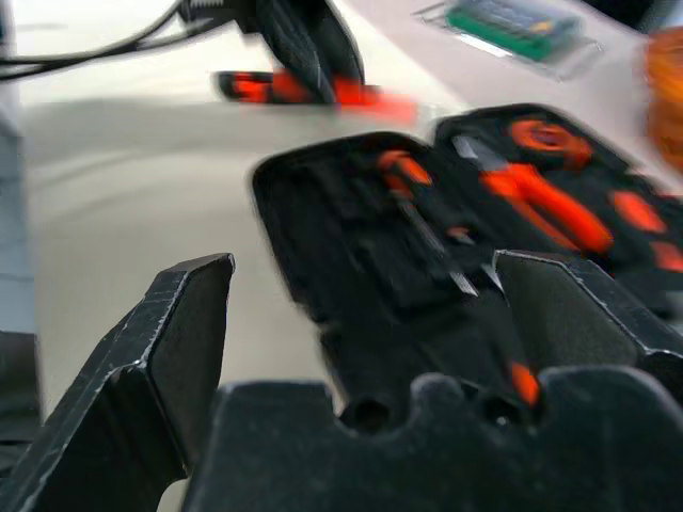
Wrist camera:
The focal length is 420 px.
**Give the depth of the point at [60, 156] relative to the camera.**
It's roughly 31 cm from the lens.

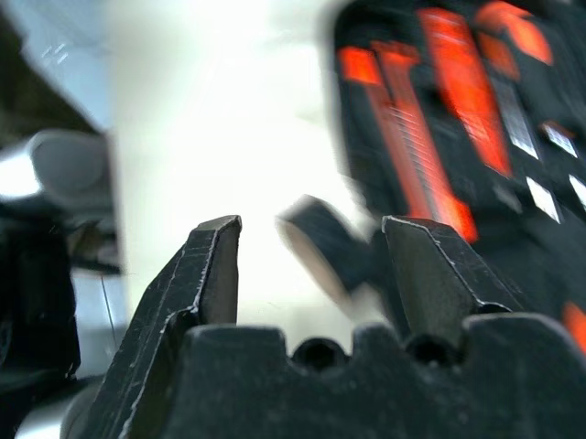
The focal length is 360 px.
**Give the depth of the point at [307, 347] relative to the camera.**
It's roughly 6 cm from the lens.

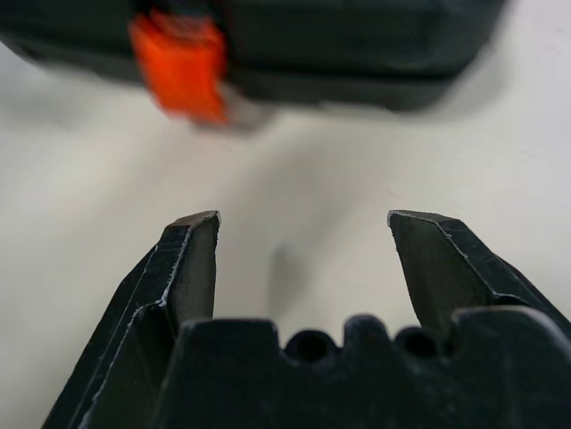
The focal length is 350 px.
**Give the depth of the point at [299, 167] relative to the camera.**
It's roughly 15 cm from the lens.

